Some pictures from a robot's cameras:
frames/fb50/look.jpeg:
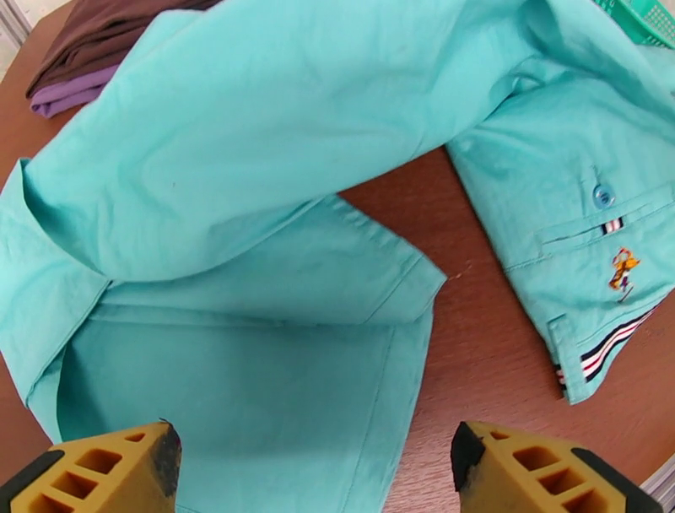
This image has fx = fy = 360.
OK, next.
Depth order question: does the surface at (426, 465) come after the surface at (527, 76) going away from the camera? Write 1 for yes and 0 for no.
0

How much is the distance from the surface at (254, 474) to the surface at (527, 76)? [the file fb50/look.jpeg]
~296 mm.

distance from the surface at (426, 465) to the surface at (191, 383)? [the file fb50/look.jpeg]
~132 mm.

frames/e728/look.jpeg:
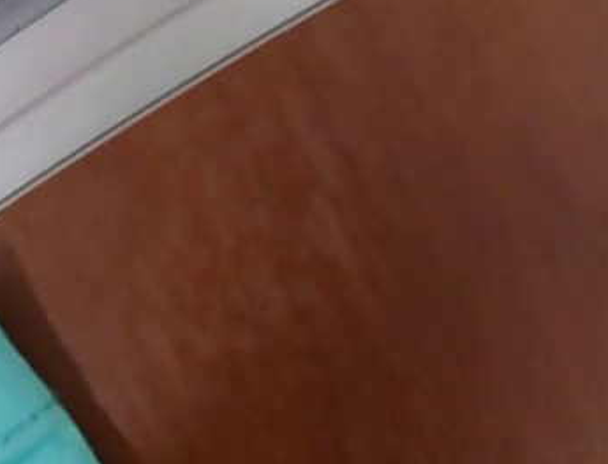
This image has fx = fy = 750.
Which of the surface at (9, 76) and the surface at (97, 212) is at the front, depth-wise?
The surface at (97, 212).

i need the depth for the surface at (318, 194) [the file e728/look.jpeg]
~84 mm.

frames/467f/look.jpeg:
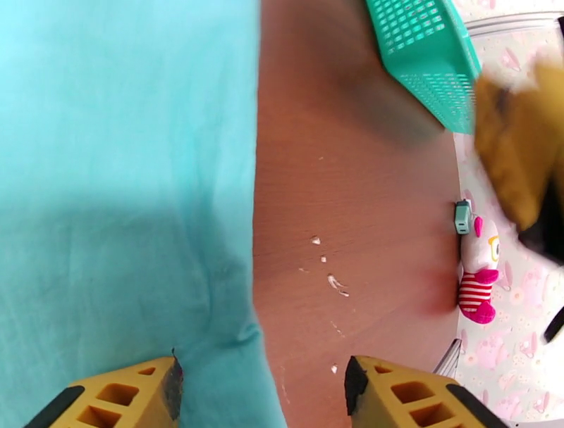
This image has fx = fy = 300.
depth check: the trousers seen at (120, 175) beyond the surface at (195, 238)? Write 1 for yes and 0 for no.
0

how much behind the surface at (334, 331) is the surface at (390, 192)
~61 mm.

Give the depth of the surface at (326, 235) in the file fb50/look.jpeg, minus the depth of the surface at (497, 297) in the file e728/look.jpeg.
101 mm.

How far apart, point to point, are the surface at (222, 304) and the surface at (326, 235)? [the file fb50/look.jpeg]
~66 mm.

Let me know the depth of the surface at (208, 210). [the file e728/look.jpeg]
~83 mm.

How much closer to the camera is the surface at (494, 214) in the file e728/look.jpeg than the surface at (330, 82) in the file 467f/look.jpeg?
112 mm.

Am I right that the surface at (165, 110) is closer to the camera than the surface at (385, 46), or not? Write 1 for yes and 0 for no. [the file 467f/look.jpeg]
1

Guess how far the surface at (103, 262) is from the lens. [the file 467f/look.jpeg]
~96 mm.

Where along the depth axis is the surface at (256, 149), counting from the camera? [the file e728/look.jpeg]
~83 mm.

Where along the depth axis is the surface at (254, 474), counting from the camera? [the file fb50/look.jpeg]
~160 mm.

